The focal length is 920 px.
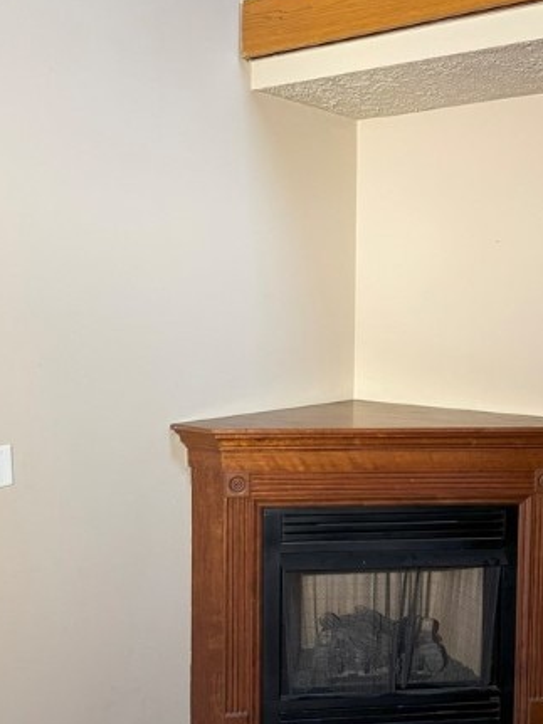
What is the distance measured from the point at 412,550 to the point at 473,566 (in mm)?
228

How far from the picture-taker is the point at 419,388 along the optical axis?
11.2ft

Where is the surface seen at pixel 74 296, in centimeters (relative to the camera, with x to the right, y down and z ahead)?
(-53, -18, 254)

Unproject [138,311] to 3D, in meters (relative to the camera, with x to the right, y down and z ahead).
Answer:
(-0.39, -0.15, 2.73)

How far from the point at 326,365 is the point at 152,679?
1.29 m

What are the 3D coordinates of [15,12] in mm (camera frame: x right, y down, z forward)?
(-639, -875, 2385)

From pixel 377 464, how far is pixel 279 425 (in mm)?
328

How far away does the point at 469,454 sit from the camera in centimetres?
286

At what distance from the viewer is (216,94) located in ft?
9.64

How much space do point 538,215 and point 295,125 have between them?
89 centimetres

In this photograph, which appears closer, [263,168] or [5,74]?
[5,74]

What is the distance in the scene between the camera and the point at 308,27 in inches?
111

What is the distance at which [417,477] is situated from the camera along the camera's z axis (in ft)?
9.40

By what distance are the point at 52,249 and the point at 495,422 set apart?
1476 millimetres

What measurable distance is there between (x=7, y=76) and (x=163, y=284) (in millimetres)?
729

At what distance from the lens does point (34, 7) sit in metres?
2.43

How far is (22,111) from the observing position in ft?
7.89

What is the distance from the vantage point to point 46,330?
2.47 meters

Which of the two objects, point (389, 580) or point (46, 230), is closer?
point (46, 230)

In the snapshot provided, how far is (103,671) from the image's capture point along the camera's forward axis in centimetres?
267

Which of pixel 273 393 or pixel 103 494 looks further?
pixel 273 393
